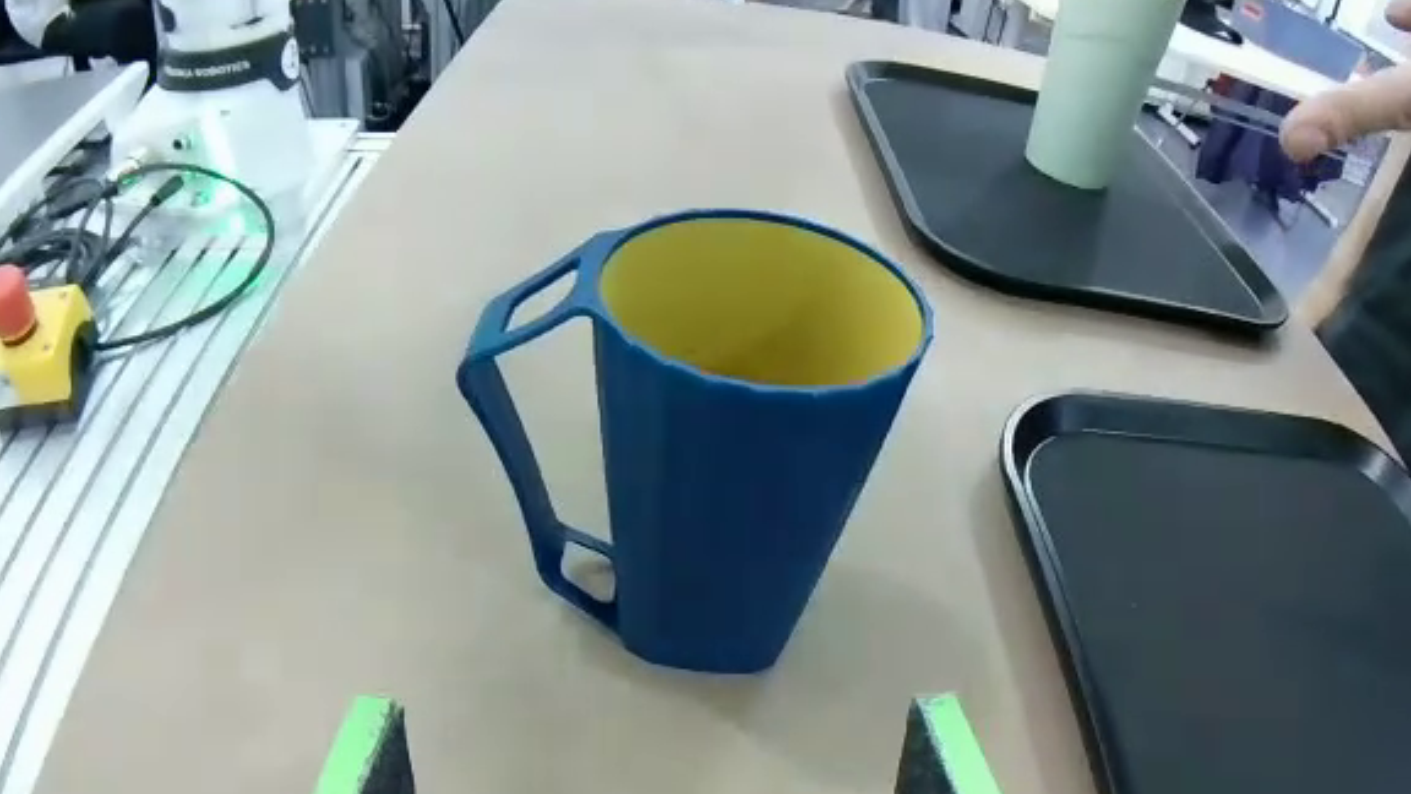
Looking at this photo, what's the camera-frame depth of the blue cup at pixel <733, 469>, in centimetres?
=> 18.7 cm
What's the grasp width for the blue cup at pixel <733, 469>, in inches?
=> 4.0 in
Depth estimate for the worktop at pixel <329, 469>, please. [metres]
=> 0.305 m
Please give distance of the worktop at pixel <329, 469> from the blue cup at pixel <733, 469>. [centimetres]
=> 18.1 cm
